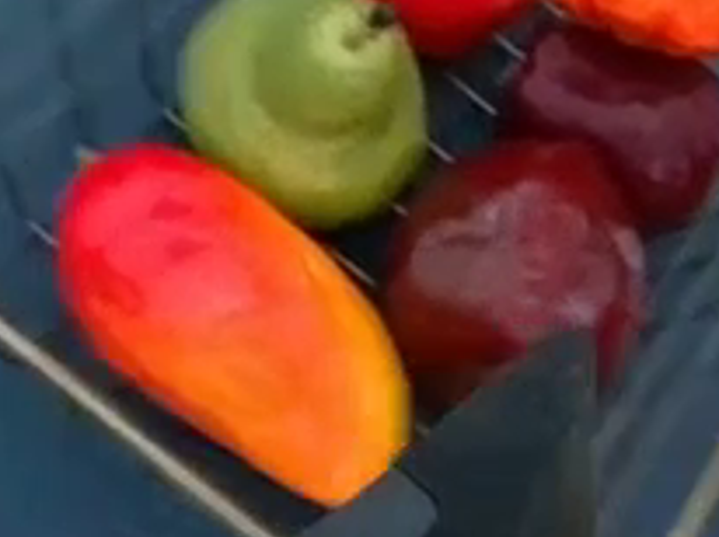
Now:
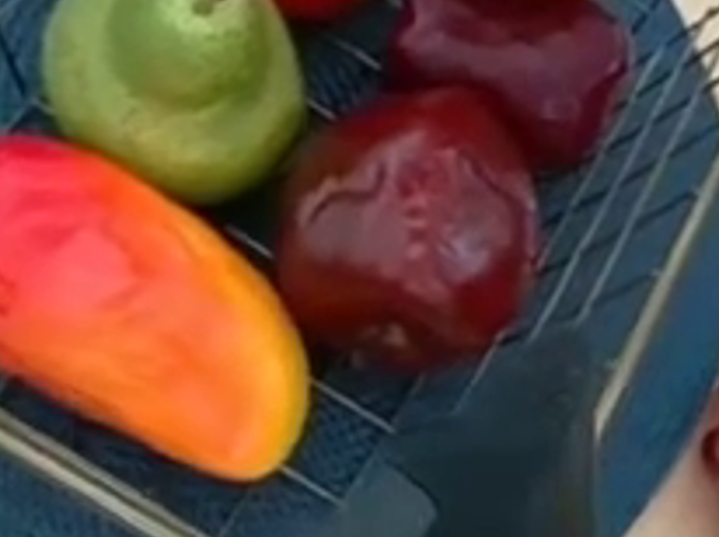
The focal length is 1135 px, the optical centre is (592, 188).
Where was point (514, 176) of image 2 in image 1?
[622, 233]
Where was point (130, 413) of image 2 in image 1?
[238, 429]
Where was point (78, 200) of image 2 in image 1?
[208, 216]
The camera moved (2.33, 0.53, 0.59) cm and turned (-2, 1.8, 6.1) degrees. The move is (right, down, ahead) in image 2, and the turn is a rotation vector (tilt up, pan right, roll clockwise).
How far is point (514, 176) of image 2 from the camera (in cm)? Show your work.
In image 1: (622, 233)
Lens distortion: small
Without the rotation = (622, 233) rotated by (2, -1.8, -6.1) degrees = (589, 192)
Shift in x = 589 - 514 = 75 px
Pixels from centre = 589 - 592 = -3 px
Depth = (focal length * move right - pixels from centre * move ahead) / shift = (1135 * 2.33 - (-3) * 0.59) / 75 = (2644.55 - (-1.77)) / 75 = 2646.32 / 75 = 35.3 cm
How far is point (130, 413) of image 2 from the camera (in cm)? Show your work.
In image 1: (238, 429)
Lens distortion: small
Without the rotation = (238, 429) rotated by (2, -1.8, -6.1) degrees = (227, 428)
Shift in x = 227 - 130 = 97 px
Pixels from centre = 227 - 592 = -365 px
Depth = (focal length * move right - pixels from centre * move ahead) / shift = (1135 * 2.33 - (-365) * 0.59) / 97 = (2644.55 - (-215.35)) / 97 = 2859.9 / 97 = 29.5 cm
